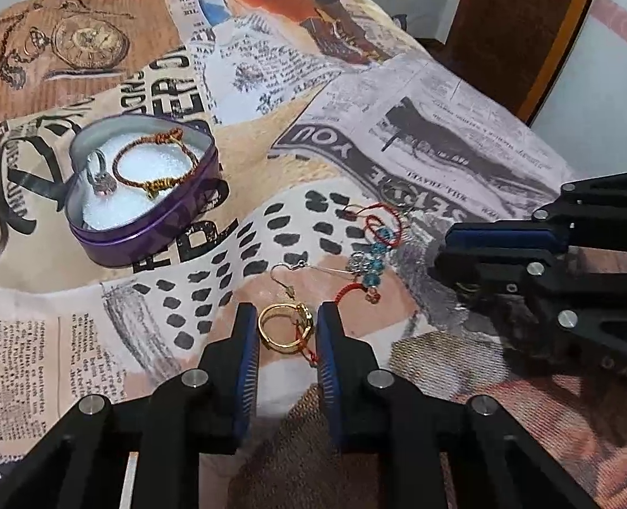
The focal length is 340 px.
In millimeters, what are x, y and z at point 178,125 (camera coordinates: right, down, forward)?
(-86, -83, 197)

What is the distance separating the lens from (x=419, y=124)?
260mm

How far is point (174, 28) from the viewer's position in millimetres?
461

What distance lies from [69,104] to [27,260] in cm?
28.6

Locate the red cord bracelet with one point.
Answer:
(372, 279)

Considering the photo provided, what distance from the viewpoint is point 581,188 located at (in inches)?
5.27

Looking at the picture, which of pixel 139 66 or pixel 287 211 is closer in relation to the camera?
pixel 287 211

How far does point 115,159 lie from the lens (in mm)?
189

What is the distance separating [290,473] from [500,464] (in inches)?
2.70

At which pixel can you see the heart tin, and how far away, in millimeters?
(143, 198), 174 millimeters

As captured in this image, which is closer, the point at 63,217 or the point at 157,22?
the point at 63,217

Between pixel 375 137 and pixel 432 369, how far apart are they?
159mm

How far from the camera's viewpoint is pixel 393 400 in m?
0.075

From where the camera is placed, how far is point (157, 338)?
0.153m

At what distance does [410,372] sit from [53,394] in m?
0.160

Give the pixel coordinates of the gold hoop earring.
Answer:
(282, 329)

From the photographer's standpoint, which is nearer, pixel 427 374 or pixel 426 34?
pixel 427 374

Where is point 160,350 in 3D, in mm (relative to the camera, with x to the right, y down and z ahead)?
(-73, 48, 149)

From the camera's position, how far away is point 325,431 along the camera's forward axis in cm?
10.7

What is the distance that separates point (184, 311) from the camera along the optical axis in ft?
0.538
